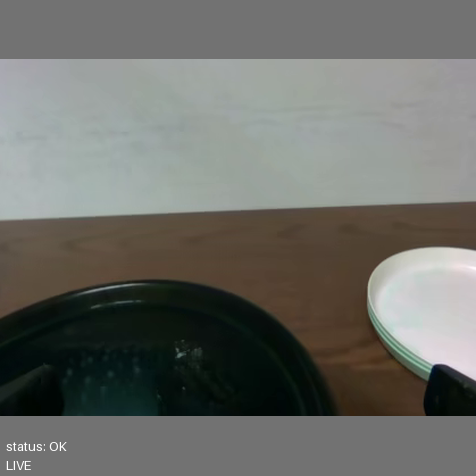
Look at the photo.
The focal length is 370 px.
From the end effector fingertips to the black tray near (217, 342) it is 255 mm.
